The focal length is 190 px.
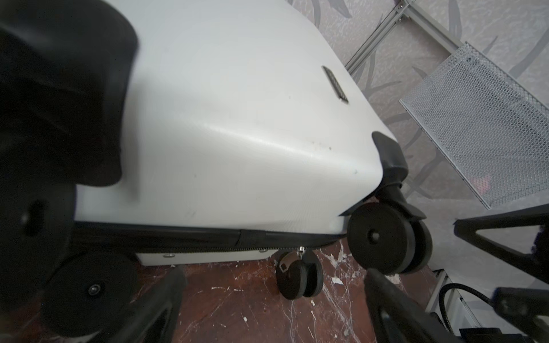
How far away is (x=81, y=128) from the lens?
0.080 m

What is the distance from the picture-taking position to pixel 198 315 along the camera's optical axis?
8.54 inches

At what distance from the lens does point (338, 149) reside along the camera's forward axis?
12.5 cm

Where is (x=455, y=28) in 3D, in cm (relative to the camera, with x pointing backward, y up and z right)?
(-56.9, 39.4, 53.8)

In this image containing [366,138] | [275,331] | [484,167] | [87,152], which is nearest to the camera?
[87,152]

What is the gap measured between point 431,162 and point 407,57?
1.134 feet

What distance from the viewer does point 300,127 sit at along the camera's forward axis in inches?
4.63

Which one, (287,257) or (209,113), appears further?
(287,257)

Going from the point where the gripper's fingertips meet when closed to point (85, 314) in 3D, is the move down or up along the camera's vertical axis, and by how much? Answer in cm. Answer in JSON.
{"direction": "down", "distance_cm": 5.4}

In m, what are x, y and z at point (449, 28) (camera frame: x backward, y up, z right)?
(-0.577, 0.401, 0.528)

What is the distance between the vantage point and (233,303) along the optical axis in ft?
0.797

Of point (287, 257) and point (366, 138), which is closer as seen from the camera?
point (366, 138)

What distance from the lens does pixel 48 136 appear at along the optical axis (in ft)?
0.267

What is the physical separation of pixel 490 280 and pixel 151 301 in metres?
0.836

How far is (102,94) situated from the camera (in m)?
0.074

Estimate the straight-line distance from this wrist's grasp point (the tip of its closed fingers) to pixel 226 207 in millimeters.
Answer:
53

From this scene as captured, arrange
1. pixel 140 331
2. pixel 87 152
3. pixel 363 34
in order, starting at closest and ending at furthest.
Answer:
1. pixel 140 331
2. pixel 87 152
3. pixel 363 34

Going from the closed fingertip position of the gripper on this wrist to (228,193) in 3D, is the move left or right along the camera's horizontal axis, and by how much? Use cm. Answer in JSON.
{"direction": "left", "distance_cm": 2.7}

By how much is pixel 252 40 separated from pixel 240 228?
142mm

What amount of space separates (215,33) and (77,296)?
0.703ft

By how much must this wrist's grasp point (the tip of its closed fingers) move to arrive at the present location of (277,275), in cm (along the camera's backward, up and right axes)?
(-19.1, -9.4, 0.7)

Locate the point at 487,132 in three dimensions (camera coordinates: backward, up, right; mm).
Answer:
(-514, 96, 573)

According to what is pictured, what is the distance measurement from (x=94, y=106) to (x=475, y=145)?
0.779m

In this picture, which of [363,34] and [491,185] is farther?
[363,34]

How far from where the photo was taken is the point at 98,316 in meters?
0.153

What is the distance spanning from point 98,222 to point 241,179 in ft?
0.294

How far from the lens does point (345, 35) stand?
670 mm
